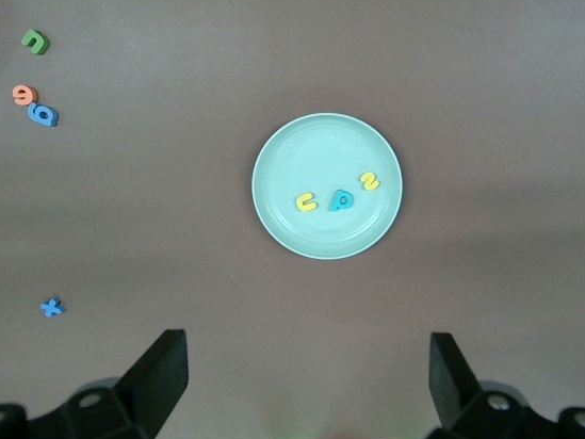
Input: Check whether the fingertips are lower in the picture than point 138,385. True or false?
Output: false
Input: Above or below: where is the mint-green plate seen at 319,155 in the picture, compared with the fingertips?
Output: above
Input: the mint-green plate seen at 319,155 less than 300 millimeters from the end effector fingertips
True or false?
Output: false
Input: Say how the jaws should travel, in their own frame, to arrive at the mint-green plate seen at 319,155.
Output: left: 13 millimeters, up: 62 millimeters, forward: 401 millimeters
